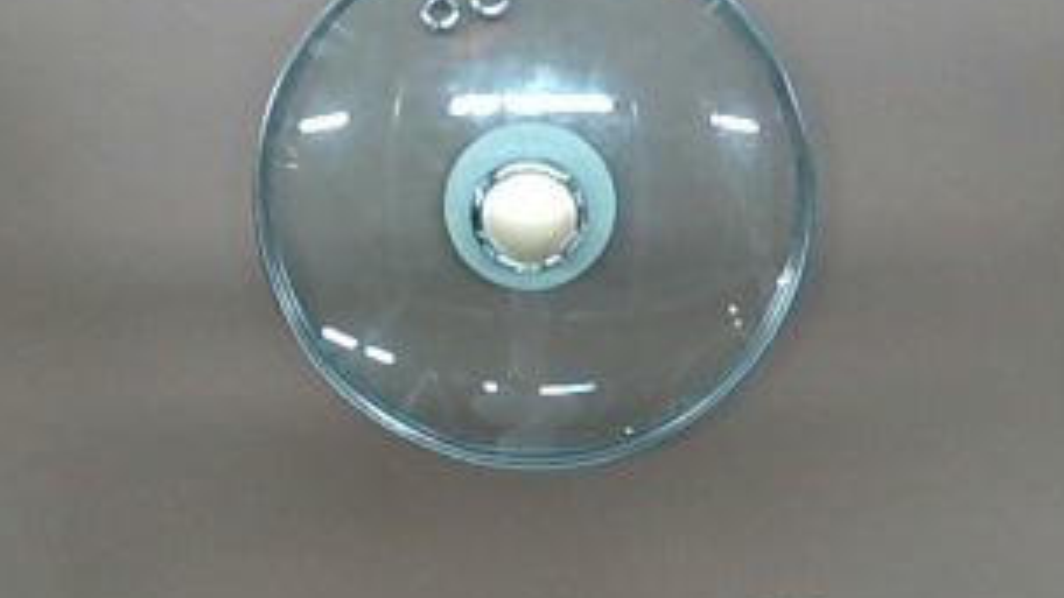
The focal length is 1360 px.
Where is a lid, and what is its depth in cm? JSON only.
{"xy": [533, 190], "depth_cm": 56.1}
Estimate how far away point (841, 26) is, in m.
0.576
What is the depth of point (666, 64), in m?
0.581
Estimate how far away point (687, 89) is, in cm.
58.2
